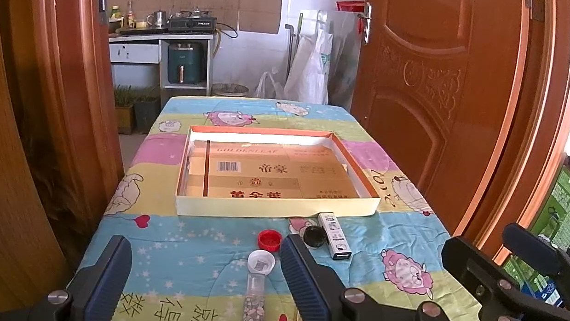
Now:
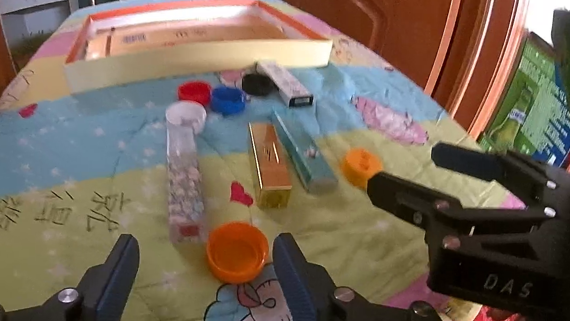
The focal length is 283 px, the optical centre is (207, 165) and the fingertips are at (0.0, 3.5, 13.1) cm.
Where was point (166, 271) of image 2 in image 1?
out of view
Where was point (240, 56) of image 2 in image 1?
[308, 208]
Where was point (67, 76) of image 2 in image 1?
[176, 202]
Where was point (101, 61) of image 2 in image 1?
[204, 200]
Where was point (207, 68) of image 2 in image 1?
[281, 215]
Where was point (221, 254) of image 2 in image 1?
out of view
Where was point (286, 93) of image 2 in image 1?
[333, 247]
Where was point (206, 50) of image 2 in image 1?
[283, 203]
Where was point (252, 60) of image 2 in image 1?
[316, 211]
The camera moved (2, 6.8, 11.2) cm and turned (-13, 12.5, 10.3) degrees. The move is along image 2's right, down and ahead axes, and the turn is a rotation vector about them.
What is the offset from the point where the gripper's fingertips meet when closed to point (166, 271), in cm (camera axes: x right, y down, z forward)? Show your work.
Match in image 1: out of view, so can't triangulate
Depth: about 13.2 cm
Right of the camera: about -2.0 cm
Down from the camera: about 5.2 cm
Offset = (right, down, depth) - fingertips = (-2.0, 5.2, 13.2) - (0.0, 3.5, 13.1) = (-2.0, 1.7, 0.1) cm
Between the fingers? maybe
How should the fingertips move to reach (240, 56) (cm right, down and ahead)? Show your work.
Match in image 1: (308, 208)
Lens distortion: too large to triangulate
Depth: about 27.7 cm
Right of the camera: about 3.5 cm
Down from the camera: about -11.3 cm
Offset = (right, down, depth) - fingertips = (3.5, -11.3, 27.7) - (0.0, 3.5, 13.1) = (3.5, -14.8, 14.6) cm
Between the fingers? no
